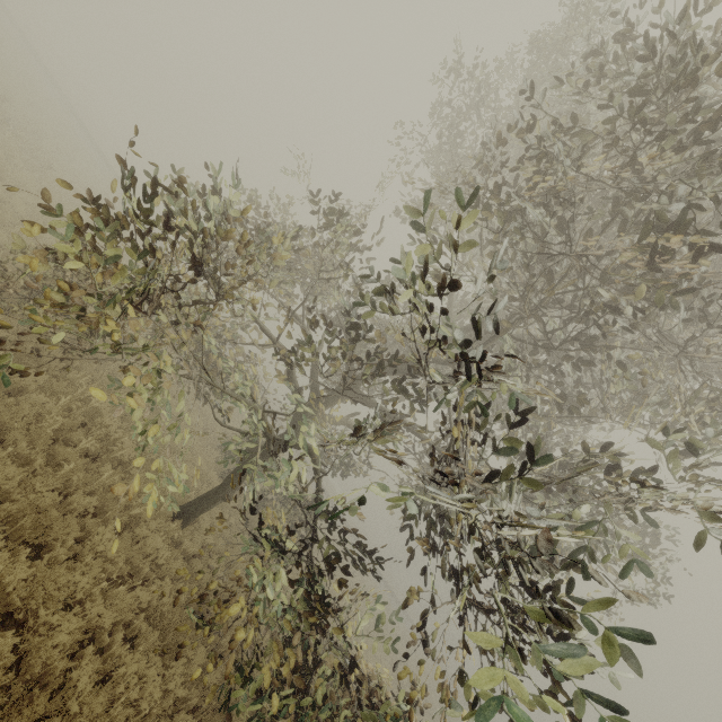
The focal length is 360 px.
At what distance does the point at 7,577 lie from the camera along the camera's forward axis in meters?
4.73

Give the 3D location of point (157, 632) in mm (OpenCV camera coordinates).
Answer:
(-3605, 4803, 6391)

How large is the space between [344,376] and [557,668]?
517 cm

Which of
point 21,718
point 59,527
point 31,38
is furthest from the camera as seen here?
point 31,38

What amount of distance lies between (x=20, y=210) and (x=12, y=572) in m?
11.4

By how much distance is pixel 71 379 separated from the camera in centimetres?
859

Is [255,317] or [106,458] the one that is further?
[106,458]

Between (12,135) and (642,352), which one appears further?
(12,135)

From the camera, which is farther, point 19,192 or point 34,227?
point 19,192

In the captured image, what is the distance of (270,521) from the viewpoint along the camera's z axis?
582 cm

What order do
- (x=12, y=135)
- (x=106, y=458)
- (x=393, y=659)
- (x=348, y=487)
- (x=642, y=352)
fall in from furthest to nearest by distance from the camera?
1. (x=348, y=487)
2. (x=393, y=659)
3. (x=12, y=135)
4. (x=106, y=458)
5. (x=642, y=352)

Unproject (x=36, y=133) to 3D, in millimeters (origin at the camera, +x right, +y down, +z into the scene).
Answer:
(-15442, -10823, 17188)

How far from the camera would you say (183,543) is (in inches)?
359

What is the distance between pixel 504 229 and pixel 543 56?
20.1 feet

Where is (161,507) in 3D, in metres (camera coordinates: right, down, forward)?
(-4.82, 3.54, 8.74)

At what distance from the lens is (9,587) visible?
4.74m

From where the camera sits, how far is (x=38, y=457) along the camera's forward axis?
21.2ft

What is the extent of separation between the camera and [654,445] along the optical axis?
4.02 meters

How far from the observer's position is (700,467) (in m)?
3.26

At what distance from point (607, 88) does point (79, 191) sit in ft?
77.1

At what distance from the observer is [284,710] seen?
499cm
